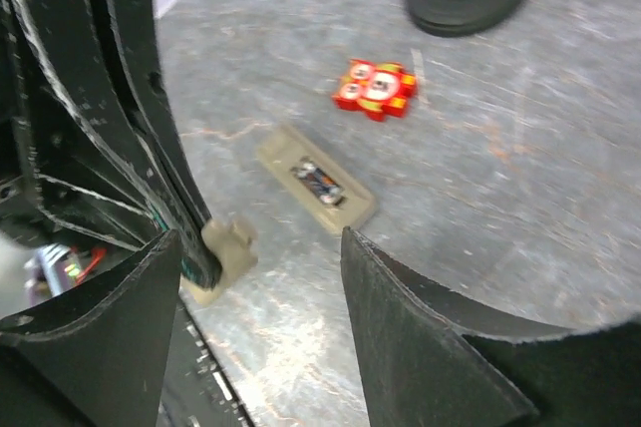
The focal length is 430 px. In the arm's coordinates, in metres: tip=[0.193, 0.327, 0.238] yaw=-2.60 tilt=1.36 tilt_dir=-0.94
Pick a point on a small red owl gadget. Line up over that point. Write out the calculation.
Small red owl gadget: at (379, 87)
Where the gripper would land: (378, 328)
Error right in the picture: about 0.031 m
Error up in the picture: about 0.212 m
Picture right, in the arm's axes = (cos(yaw), sin(yaw)) = (cos(-2.60), sin(-2.60)) = (-0.857, -0.516)
Picture up, in the arm's axes = (-sin(yaw), cos(yaw)) = (0.516, -0.857)
Move = error right * picture right + error up * picture up = 0.031 * (-0.857, -0.516) + 0.212 * (0.516, -0.857) = (0.083, -0.198) m
Target = tip + move = (0.193, 0.327) + (0.083, -0.198) = (0.276, 0.129) m
Distance to move = sqrt(0.083^2 + (-0.198)^2) = 0.215 m
Lined up already (within 0.02 m)? 0.215 >= 0.02, so no
